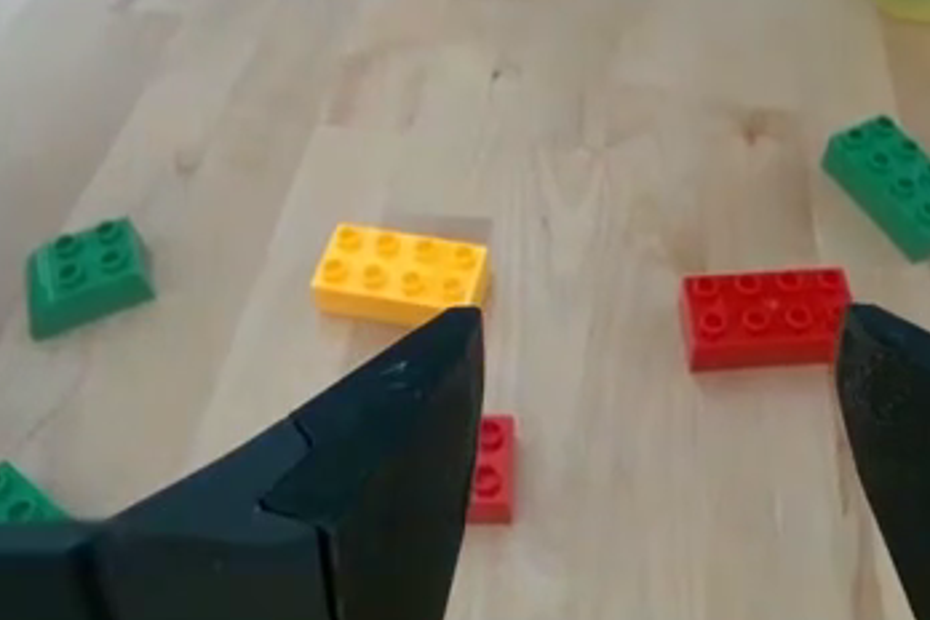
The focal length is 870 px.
To have a horizontal scan of the image reach the small yellow block at pixel x=396, y=276 only after the green block at pixel x=877, y=164, should it begin at the left or right edge?

right

If this photo were printed on thin paper, held up to a light and viewed from the back, on which side would the small green studded brick at pixel x=4, y=498 be: left or right?

right

If the robot shifts sideways to the camera's left, does it go toward or away from the small green studded brick at pixel x=4, y=498?

toward

In the camera's view, which way would the green block at pixel x=877, y=164 need to slide to line up with the small yellow block at pixel x=396, y=276: left or right?

left

